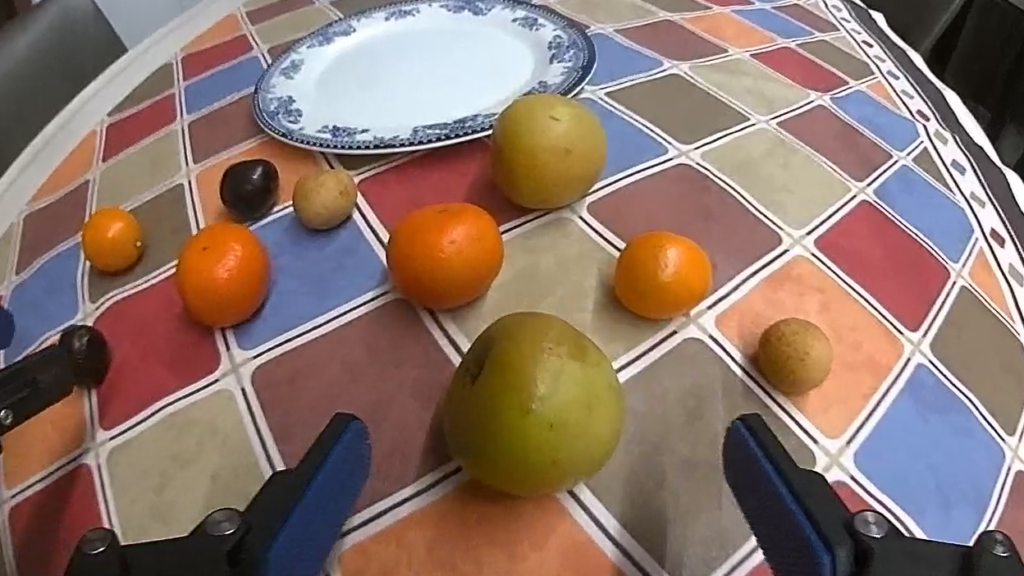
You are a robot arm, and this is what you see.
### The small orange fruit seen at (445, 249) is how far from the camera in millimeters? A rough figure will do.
about 163 millimetres

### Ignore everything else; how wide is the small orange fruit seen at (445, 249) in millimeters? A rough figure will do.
about 40 millimetres

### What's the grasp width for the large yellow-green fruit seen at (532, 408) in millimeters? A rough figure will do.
about 46 millimetres

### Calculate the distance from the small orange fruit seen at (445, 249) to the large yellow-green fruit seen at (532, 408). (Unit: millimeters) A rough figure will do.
about 69 millimetres

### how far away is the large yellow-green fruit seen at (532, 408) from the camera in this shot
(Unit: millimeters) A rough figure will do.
about 115 millimetres

